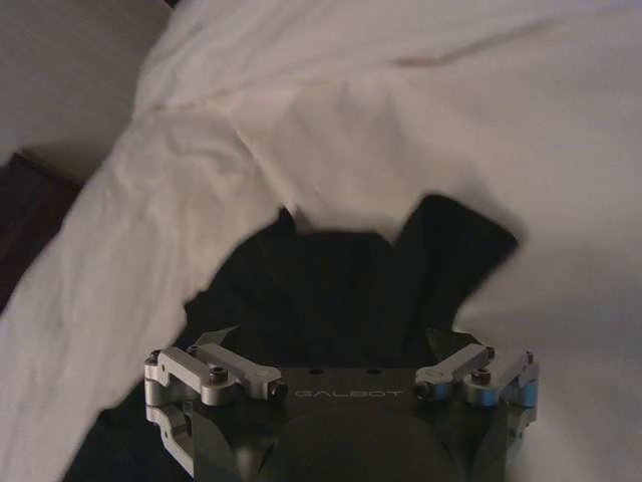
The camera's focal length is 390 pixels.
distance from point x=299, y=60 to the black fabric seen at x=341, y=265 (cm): 27
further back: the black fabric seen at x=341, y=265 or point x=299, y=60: point x=299, y=60
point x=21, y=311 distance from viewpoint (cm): 109
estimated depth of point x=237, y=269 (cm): 40
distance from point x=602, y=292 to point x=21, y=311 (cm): 133
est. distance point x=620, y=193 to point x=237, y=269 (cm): 31
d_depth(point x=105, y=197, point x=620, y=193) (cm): 86
